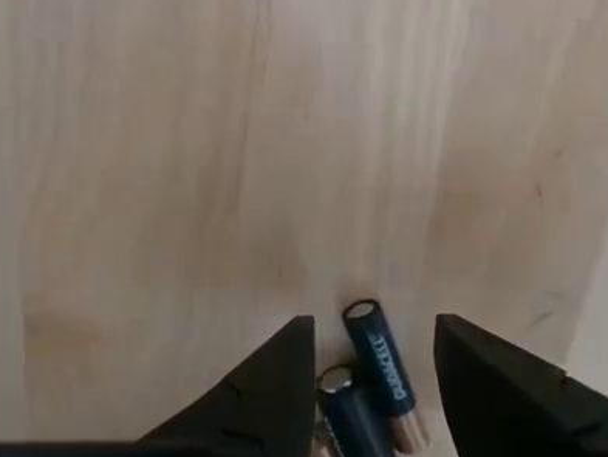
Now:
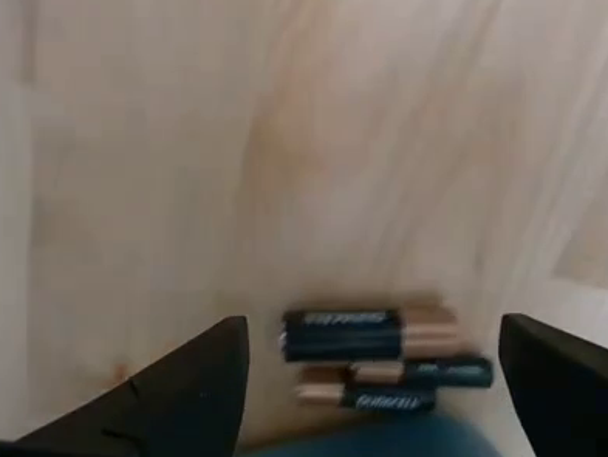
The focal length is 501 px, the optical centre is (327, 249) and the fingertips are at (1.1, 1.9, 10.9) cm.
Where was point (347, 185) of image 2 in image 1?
[142, 351]
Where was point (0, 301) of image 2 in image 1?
out of view
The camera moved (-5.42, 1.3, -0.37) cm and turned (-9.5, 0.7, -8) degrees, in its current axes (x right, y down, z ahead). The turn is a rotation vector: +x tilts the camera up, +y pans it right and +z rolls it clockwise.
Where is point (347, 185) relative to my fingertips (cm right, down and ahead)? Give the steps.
Match in image 1: (142, 351)
Lens distortion: small
Without the rotation = (142, 351) rotated by (9.5, -0.7, 8) degrees = (131, 240)
Shift in x = 131 - 347 = -216 px
Pixels from centre = 131 - 327 = -196 px
Depth = (focal length * move right - pixels from centre * move ahead) / shift = (501 * (-5.42) - (-196) * (-0.37)) / (-216) = (-2715.42 - 72.52) / (-216) = -2787.94 / (-216) = 12.9 cm
Right of the camera = (x - centre x) * depth / focal length = (347 - 327) * 12.9 / 501 = 0.5 cm
Down from the camera = (y - centre y) * depth / focal length = (185 - 249) * 12.9 / 501 = -1.6 cm
Offset = (right, down, depth) - fingertips = (0.5, -1.6, 12.9) - (1.1, 1.9, 10.9) = (-0.6, -3.5, 2.0) cm
Between the fingers? no
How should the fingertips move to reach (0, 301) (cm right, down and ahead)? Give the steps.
Match in image 1: out of view, so can't triangulate
Depth by eye ~ 13.2 cm
Right of the camera = (x - centre x) * depth / focal length = (0 - 327) * 13.2 / 501 = -8.6 cm
Down from the camera = (y - centre y) * depth / focal length = (301 - 249) * 13.2 / 501 = 1.4 cm
Offset = (right, down, depth) - fingertips = (-8.6, 1.4, 13.2) - (1.1, 1.9, 10.9) = (-9.7, -0.5, 2.3) cm
Between the fingers? no
